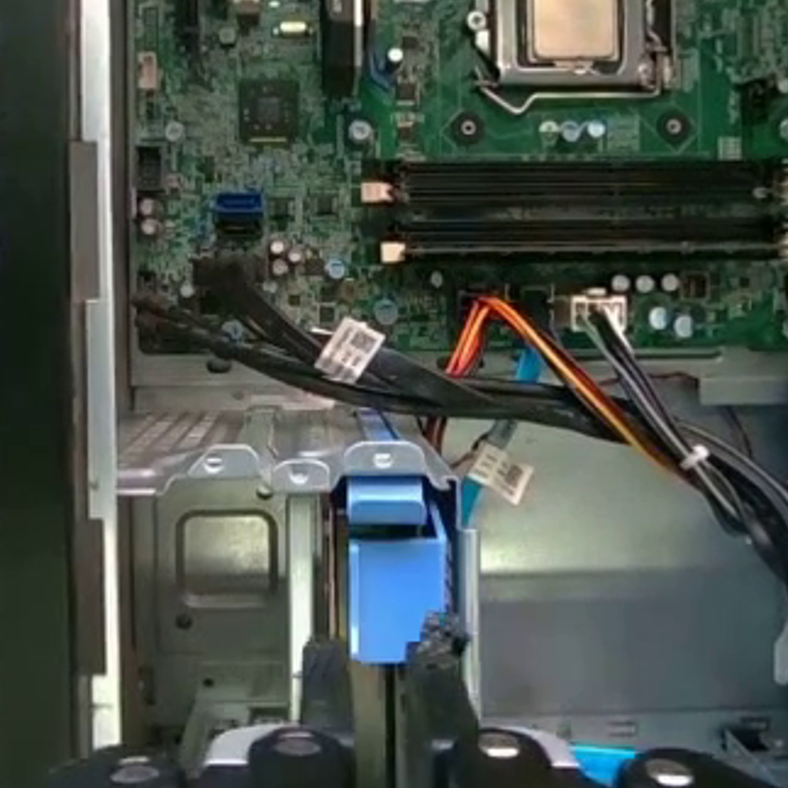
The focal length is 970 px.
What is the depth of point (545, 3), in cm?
34.4
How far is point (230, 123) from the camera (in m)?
0.346
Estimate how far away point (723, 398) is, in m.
0.356
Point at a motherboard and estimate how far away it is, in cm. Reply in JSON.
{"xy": [472, 35], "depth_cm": 34.8}
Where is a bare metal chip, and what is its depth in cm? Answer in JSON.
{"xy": [574, 10], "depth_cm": 34.5}
